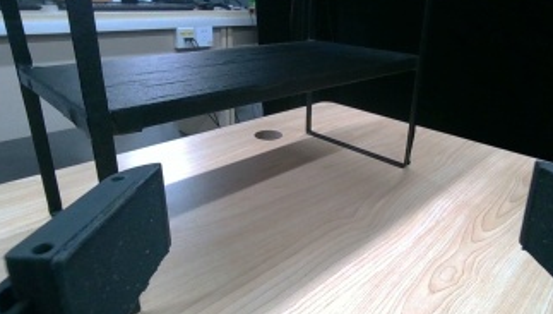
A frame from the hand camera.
<question>Say which is more distant from the camera: pixel (531,107) or pixel (367,64).
A: pixel (531,107) B: pixel (367,64)</question>
<answer>A</answer>
<question>Check whether the distance from the camera to pixel (309,309) exceeds 20 centimeters.
A: Yes B: No</question>
<answer>A</answer>
<question>I'd like the distance from the camera to pixel (62,174).
A: 57.4 centimeters B: 27.2 centimeters C: 120.8 centimeters D: 254.5 centimeters</question>
<answer>A</answer>
<question>what is distance of pixel (168,131) to the camera
A: 214.1 centimeters B: 442.8 centimeters</question>
<answer>A</answer>
<question>Estimate the true distance between pixel (62,174) and pixel (531,107).
A: 129.2 centimeters B: 288.0 centimeters C: 192.9 centimeters</question>
<answer>A</answer>
<question>distance from camera to pixel (422,150)?
A: 30.8 centimeters B: 66.8 centimeters C: 144.5 centimeters</question>
<answer>B</answer>
<question>I need to know: is pixel (505,169) over 110 centimeters from the camera?
A: No B: Yes</question>
<answer>A</answer>
